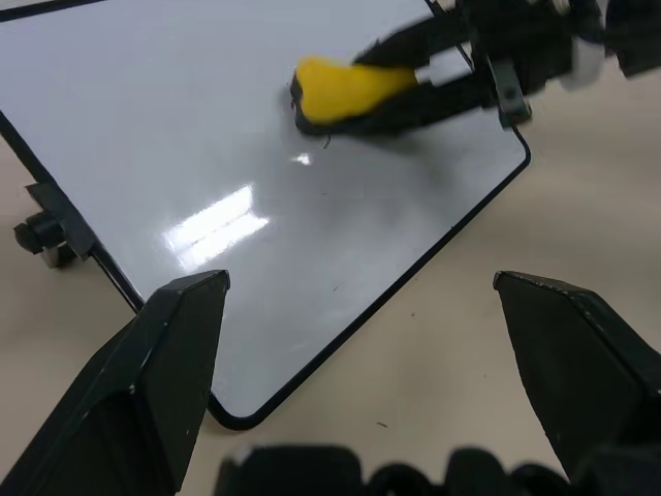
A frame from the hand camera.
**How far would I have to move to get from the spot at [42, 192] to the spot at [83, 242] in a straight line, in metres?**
approximately 0.023m

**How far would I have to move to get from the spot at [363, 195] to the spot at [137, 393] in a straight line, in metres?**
approximately 0.178m

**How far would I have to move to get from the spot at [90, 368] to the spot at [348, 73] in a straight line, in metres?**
approximately 0.182m

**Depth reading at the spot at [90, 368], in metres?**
approximately 0.062m

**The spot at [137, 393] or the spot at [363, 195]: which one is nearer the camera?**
the spot at [137, 393]

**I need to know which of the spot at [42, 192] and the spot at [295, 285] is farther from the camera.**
the spot at [295, 285]

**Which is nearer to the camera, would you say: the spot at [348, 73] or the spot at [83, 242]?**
the spot at [83, 242]

